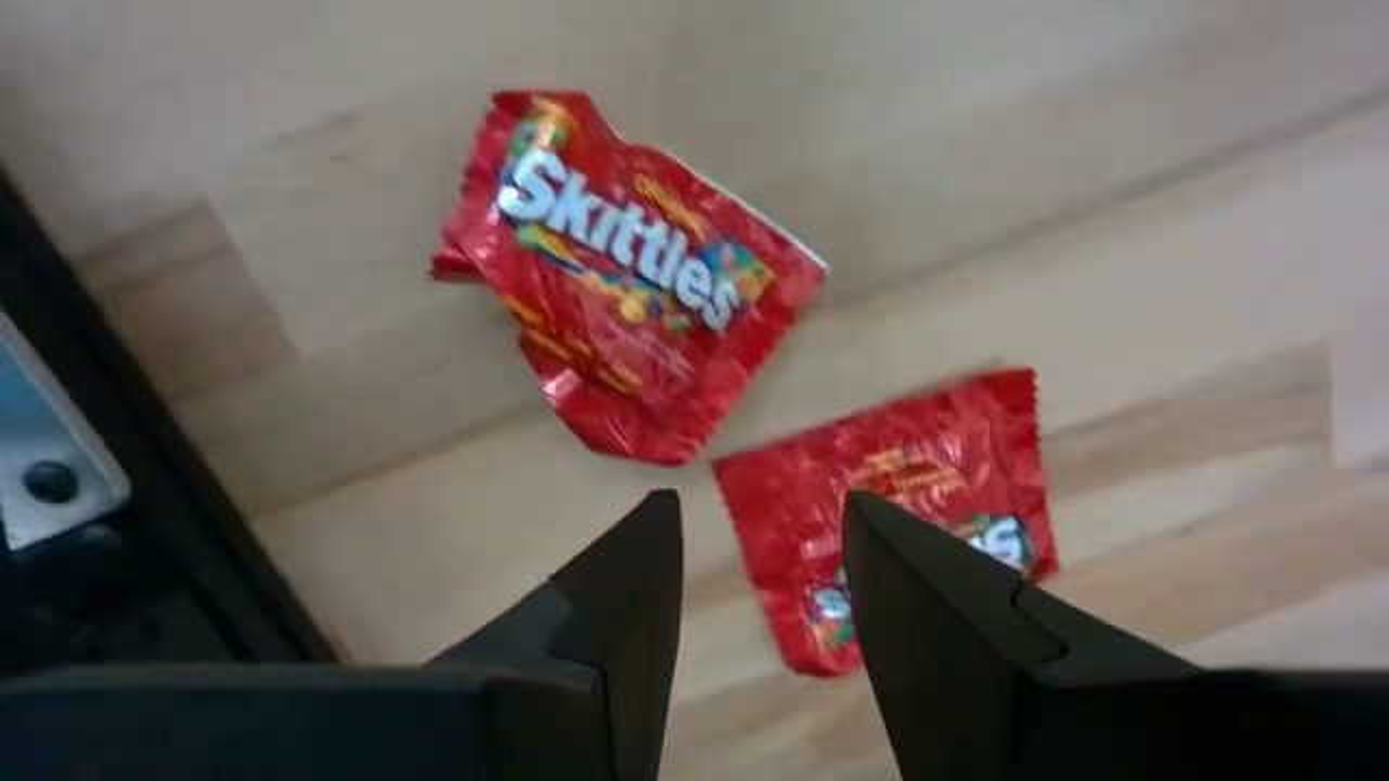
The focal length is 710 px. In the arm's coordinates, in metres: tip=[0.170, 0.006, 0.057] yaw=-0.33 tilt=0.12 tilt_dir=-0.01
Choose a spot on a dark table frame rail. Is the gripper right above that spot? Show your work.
Dark table frame rail: pixel (133, 543)
Spot straight below the gripper: (717, 404)
Gap right in the image: about -0.128 m
Gap up in the image: about -0.024 m
Image right, in the arm's axes = (cos(yaw), sin(yaw)) = (cos(-0.33), sin(-0.33)) = (0.946, -0.324)
Image up, in the arm's axes = (-sin(yaw), cos(yaw)) = (0.324, 0.946)
Move = gap right * image right + gap up * image up = -0.128 * (0.946, -0.324) + (-0.024) * (0.324, 0.946) = (-0.129, 0.019) m
New position = tip + move = (0.170, 0.006) + (-0.129, 0.019) = (0.041, 0.025) m
Length of the move = sqrt((-0.129)^2 + 0.019^2) = 0.130 m
Lined up (within 0.02 m)? 0.130 >= 0.02, so no
